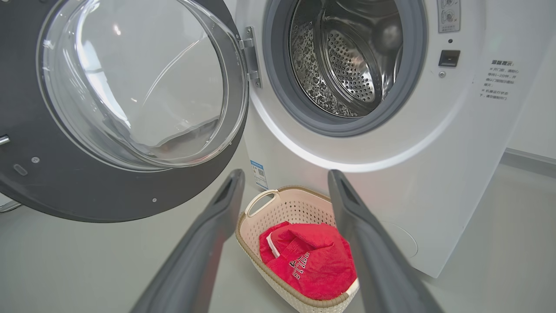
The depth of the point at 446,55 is 27.2 cm.
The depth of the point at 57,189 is 25.4 cm.
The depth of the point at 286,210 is 58.8 cm.
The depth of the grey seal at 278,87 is 46.2 cm.
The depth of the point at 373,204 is 45.9 cm.
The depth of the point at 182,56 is 31.6 cm.
